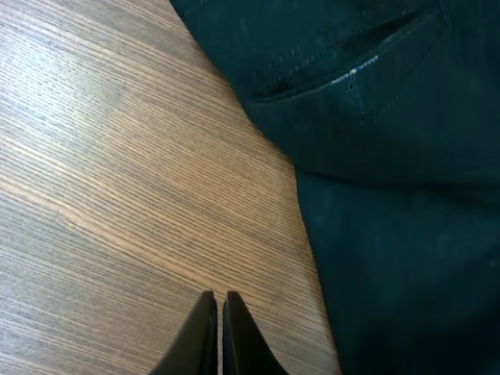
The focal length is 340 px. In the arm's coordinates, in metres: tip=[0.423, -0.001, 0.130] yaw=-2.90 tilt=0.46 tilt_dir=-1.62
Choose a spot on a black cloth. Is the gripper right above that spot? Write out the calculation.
Black cloth: at (395, 89)
Spot straight below the gripper: (193, 233)
Offset right in the picture: about 0.098 m
Offset up in the picture: about 0.084 m
Picture right, in the arm's axes = (cos(yaw), sin(yaw)) = (cos(-2.90), sin(-2.90)) = (-0.971, -0.239)
Picture up, in the arm's axes = (-sin(yaw), cos(yaw)) = (0.239, -0.971)
Move = offset right * picture right + offset up * picture up = 0.098 * (-0.971, -0.239) + 0.084 * (0.239, -0.971) = (-0.075, -0.105) m
Goal = tip + move = (0.423, -0.001) + (-0.075, -0.105) = (0.348, -0.106) m
Length of the move = sqrt((-0.075)^2 + (-0.105)^2) = 0.129 m
Lined up (within 0.02 m)? 0.129 >= 0.02, so no
